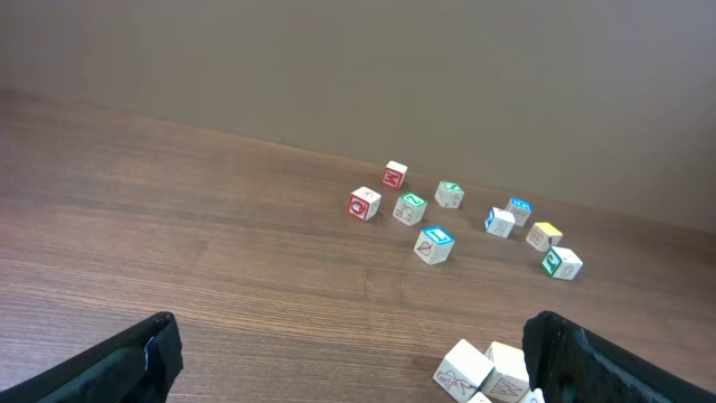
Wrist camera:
Aligning the fingers with the white cube near column 465, row 367, as seen in the wrist camera, takes a vertical move of 0.158 m down.
The numeral cube near column 364, row 202 is located 0.364 m from the end effector's fingertips.
Counting only the direction the gripper points, the white cube near column 465, row 367 is ahead of the jaw tips by 0.118 m.
